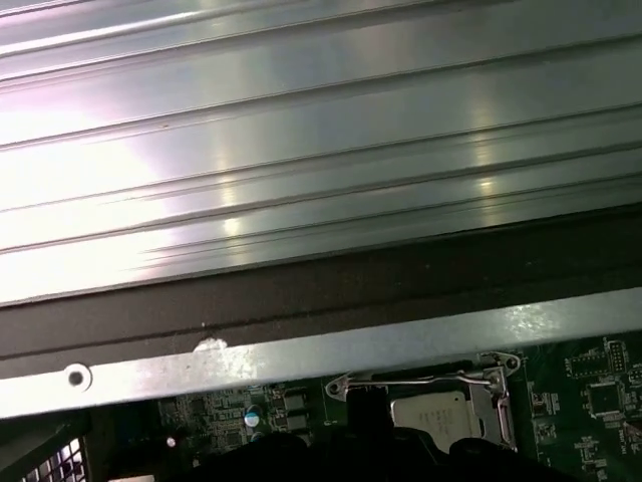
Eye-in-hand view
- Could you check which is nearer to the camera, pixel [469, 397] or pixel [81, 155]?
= pixel [469, 397]
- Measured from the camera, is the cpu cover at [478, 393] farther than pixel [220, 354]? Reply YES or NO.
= YES.
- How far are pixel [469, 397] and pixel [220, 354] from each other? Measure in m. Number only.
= 0.177
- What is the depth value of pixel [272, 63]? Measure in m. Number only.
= 0.230
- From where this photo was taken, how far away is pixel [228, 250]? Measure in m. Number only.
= 0.237
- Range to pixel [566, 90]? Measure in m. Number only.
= 0.221
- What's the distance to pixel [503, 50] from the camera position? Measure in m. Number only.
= 0.223
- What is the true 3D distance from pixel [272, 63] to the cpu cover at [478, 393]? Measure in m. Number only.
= 0.213
